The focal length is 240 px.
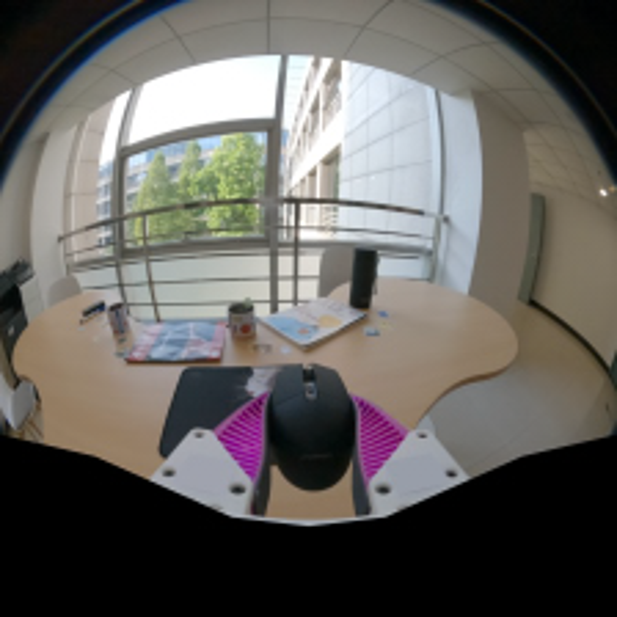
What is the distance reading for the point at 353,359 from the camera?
1.873ft

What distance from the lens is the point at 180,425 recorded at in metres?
0.35

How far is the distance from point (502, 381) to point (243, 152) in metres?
2.92

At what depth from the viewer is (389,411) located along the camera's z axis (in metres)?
0.41

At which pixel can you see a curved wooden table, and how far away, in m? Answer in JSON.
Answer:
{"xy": [442, 345], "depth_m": 0.626}

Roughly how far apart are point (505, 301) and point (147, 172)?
3.49 meters

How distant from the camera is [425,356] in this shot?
578 millimetres

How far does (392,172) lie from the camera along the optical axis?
266.1 centimetres

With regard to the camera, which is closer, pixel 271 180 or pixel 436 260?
pixel 271 180

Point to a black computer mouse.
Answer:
(309, 422)

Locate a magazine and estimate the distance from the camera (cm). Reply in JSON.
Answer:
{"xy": [174, 342], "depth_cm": 58.2}

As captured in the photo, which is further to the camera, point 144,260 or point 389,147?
point 389,147

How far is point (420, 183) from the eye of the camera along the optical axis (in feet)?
7.11

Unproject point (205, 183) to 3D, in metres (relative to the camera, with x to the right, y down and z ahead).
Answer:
(-0.842, -1.012, 1.638)

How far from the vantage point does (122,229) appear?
1653 mm

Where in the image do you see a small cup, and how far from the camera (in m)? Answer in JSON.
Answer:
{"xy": [241, 320], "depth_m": 0.593}

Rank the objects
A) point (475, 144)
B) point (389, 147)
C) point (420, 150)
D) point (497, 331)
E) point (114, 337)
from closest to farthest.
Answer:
point (114, 337) < point (497, 331) < point (475, 144) < point (420, 150) < point (389, 147)

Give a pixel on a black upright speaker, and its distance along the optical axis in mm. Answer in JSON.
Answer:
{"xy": [362, 276], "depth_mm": 804}

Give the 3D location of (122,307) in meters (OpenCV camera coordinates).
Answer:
(-0.589, -0.002, 0.591)

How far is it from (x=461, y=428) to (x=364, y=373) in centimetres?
125.0

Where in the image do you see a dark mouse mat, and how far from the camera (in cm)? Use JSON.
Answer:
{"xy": [202, 406], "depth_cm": 39.9}

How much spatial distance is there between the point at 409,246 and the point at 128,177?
279.3 centimetres

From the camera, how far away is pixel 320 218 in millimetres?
1913
